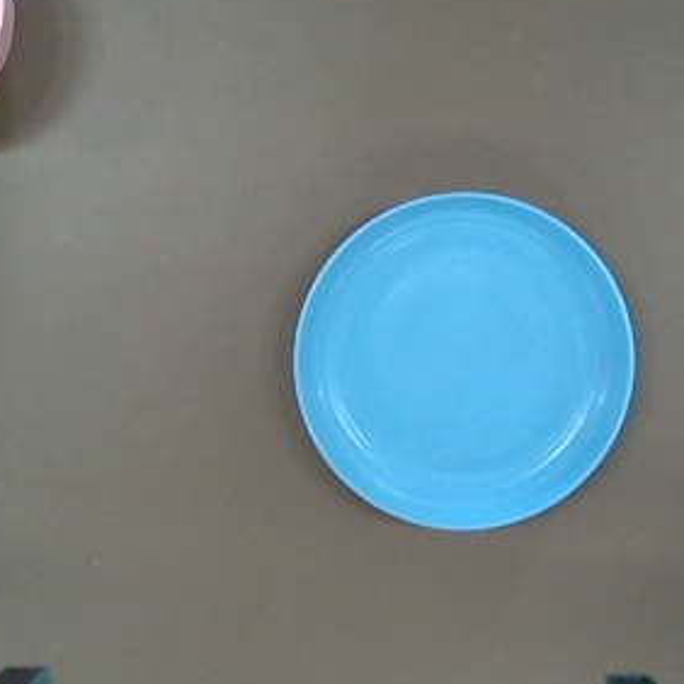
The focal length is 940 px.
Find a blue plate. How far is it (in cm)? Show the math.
Pixel: (466, 340)
Opposite edges: (345, 481), (584, 243)
Size in pixels = sqrt((584 - 345)^2 + (481 - 243)^2) = 337 px
Physical size ≈ 19.9 cm
Distance from the camera = focal length * physical size / size in pixels = 940 * 19.9 / 337 = 55.5 cm
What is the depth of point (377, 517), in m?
0.582
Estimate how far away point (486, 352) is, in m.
0.566
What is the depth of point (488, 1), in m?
0.550
